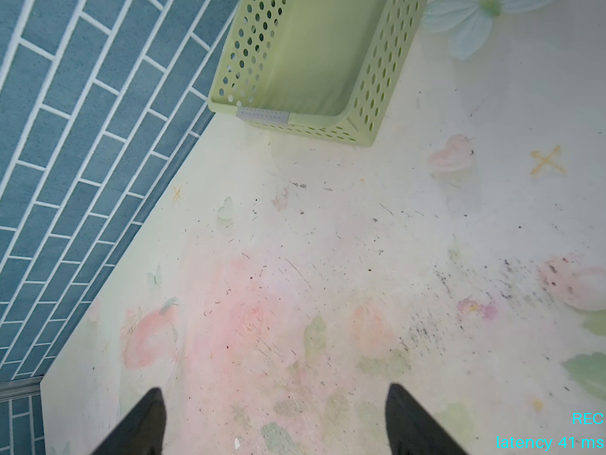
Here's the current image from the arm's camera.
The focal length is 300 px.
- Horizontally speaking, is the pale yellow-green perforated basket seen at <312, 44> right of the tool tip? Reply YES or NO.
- YES.
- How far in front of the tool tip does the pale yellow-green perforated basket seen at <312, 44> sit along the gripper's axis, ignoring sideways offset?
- Around 405 mm.
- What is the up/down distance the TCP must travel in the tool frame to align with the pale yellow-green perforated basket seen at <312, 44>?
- Up 113 mm.
